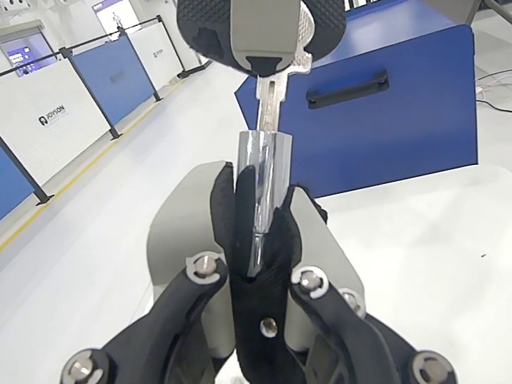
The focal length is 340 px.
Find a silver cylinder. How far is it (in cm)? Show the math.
Position in the image: (261, 151)
Edge pixels: (257, 271), (266, 131)
Span in pixels = √((266 - 257)² + (271 - 131)²) = 140 px
Physical span ≈ 4.7 cm
Distance from the camera = focal length · physical span / span in pixels = 340 · 4.7 / 140 = 11.4 cm
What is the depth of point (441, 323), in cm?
35.9
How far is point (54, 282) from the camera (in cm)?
191.3
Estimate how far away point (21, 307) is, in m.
1.81
